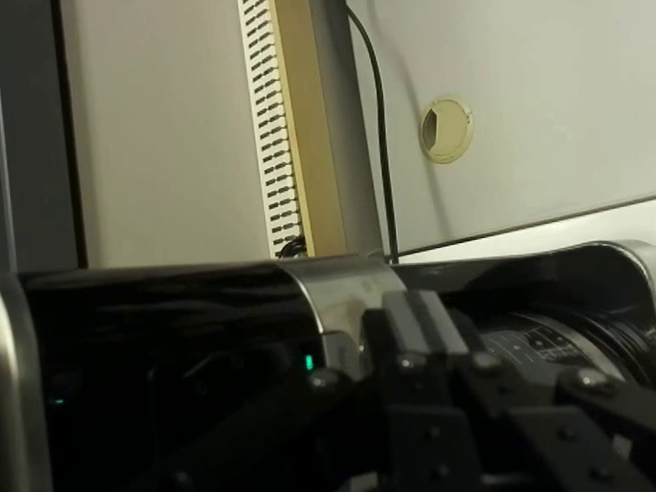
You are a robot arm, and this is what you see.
Q: Can you tell how far point 653,299 is from the camera, in cm?
A: Along the camera's viewing axis, point 653,299 is 32.9 centimetres out.
Q: Can you tell how far point 615,415 is from the camera, in cm?
A: Along the camera's viewing axis, point 615,415 is 11.5 centimetres out.
Q: Can you tell how far point 332,345 is from the camera, in cm?
A: Along the camera's viewing axis, point 332,345 is 19.0 centimetres out.
Q: Can you tell how far point 468,206 is from the camera, in cm?
A: Along the camera's viewing axis, point 468,206 is 63.7 centimetres out.
Q: Can you tell how far point 502,387 is from the camera, in cm?
A: Along the camera's viewing axis, point 502,387 is 12.3 centimetres out.
Q: Can you tell how far point 274,55 is from the camera, in cm?
A: Along the camera's viewing axis, point 274,55 is 65.7 centimetres out.
Q: camera to point 567,399 distance pls
Use cm.
A: The camera depth at point 567,399 is 12.4 centimetres.
Q: Find the real distance, not the image one, between point 615,415 and point 274,55. Use cm.
A: In the real scene, point 615,415 and point 274,55 are separated by 60.0 centimetres, point to point.
